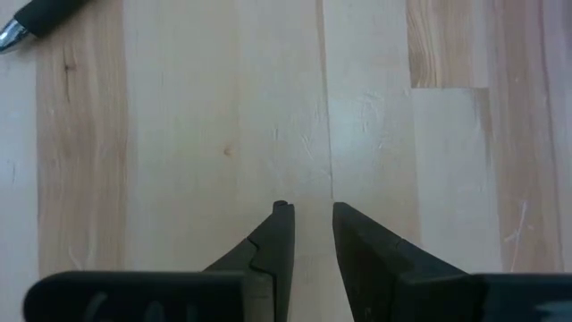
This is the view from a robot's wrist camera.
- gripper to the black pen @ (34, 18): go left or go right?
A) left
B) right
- A
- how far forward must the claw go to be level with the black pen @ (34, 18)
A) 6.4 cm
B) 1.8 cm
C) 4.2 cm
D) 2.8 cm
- C
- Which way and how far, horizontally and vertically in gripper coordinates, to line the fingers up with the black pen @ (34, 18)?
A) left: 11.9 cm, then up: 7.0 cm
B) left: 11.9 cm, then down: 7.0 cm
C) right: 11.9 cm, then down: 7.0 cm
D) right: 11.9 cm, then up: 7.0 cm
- A
